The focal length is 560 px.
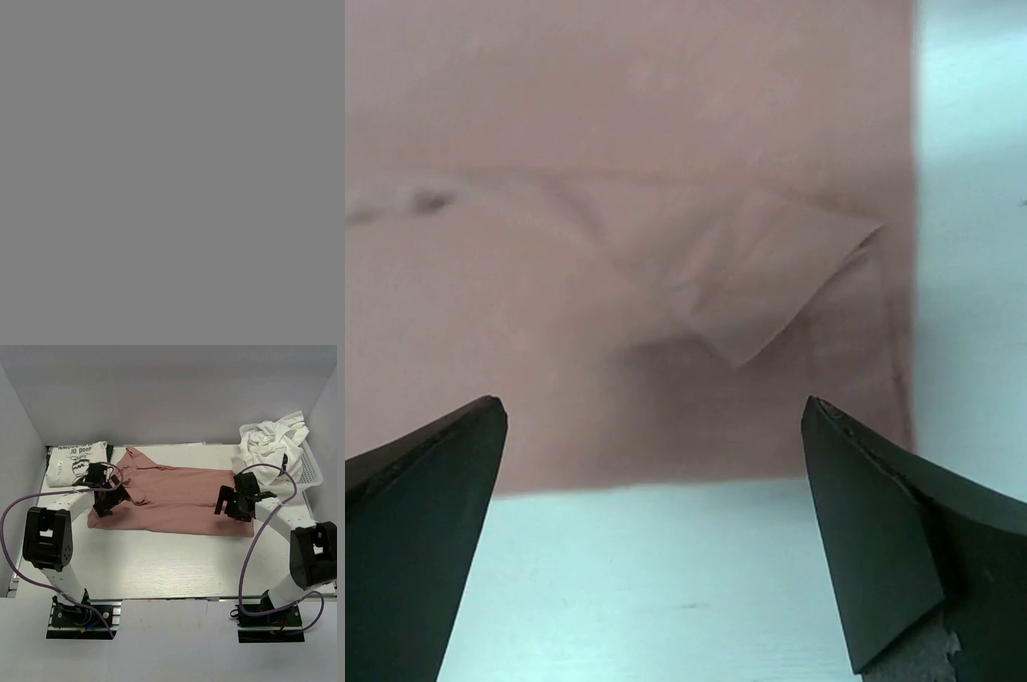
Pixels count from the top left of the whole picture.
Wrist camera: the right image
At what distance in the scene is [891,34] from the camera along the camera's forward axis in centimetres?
16.5

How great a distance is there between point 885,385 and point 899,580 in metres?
0.120

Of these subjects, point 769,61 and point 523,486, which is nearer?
point 769,61

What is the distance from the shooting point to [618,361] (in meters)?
0.213

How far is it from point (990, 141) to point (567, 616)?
259mm

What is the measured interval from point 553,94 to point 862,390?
0.148 m

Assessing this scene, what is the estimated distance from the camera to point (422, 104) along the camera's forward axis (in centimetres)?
19.5

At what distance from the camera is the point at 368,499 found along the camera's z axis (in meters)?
0.082

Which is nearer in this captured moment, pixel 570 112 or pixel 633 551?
pixel 570 112

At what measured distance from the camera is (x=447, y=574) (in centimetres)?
11.1

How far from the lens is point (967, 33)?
0.162 meters

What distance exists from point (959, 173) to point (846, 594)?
131 mm

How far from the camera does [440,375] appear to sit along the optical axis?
22.8cm

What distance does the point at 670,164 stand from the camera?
0.187 meters

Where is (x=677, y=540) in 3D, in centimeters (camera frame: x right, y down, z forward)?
(-0.3, 8.5, 23.5)

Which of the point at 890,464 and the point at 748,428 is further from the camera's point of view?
the point at 748,428

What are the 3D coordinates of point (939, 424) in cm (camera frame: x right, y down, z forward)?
(9.1, 3.0, 20.0)
